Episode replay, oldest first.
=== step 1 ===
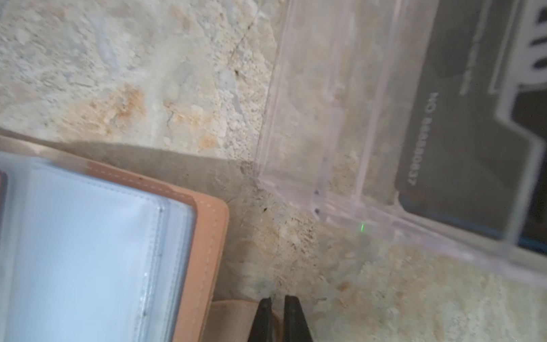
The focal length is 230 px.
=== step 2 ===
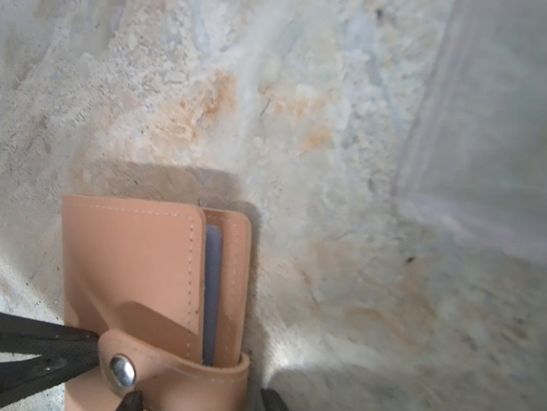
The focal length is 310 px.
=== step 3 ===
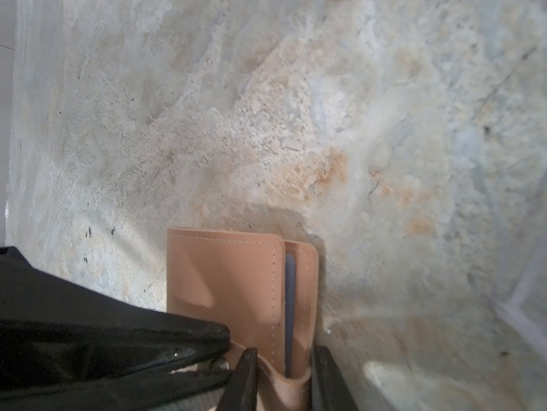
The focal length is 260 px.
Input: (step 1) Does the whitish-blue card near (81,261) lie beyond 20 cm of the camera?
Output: No.
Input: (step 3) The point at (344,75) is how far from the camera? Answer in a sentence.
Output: Its depth is about 9.3 cm.
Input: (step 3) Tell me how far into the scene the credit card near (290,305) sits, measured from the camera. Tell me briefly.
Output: 10.6 cm from the camera.
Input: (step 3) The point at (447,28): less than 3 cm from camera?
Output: No.
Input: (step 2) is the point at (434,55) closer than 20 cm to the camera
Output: Yes.
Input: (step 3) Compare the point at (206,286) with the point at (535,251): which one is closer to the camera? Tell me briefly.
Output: The point at (535,251), it seems.
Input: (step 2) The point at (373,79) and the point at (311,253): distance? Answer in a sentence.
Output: I'd say 4.3 cm.
